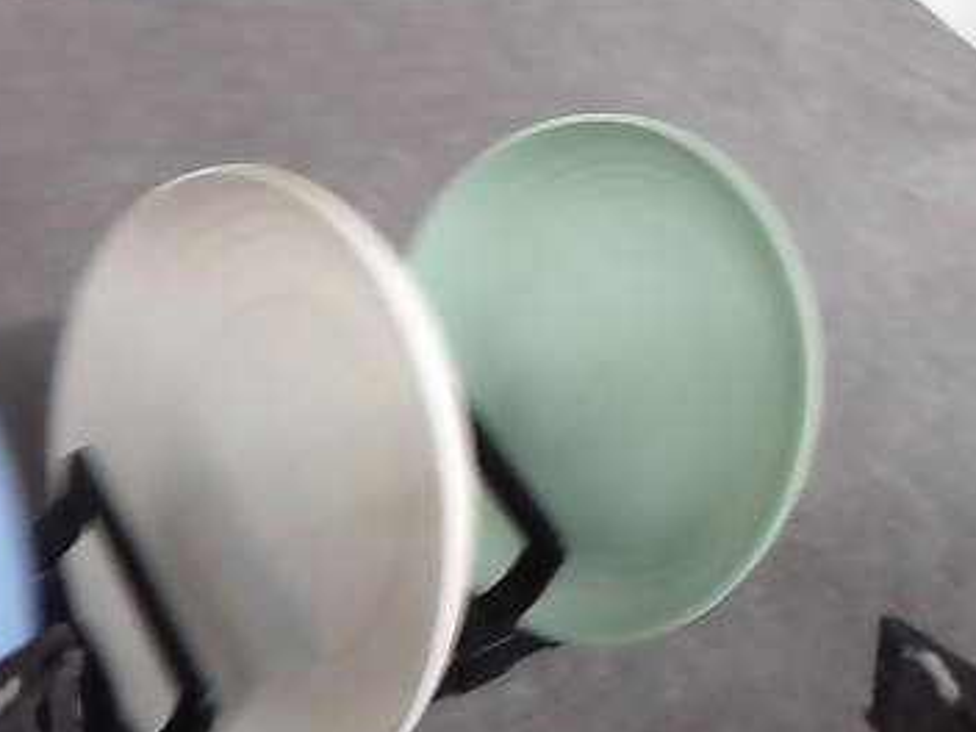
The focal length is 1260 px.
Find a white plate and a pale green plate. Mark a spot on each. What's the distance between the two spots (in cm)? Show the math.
White plate: at (256, 381), depth ≈ 43.3 cm
Pale green plate: at (619, 289), depth ≈ 50.0 cm
Difference across the image ≈ 13.7 cm
Depth difference = 50.0 − 43.3 = 6.7 cm
Total distance = √(difference across the image² + depth difference²) = √(13.7² + 6.7²) = 15.3 cm
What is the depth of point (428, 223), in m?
0.532
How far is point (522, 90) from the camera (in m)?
0.783
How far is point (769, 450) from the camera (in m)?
0.438
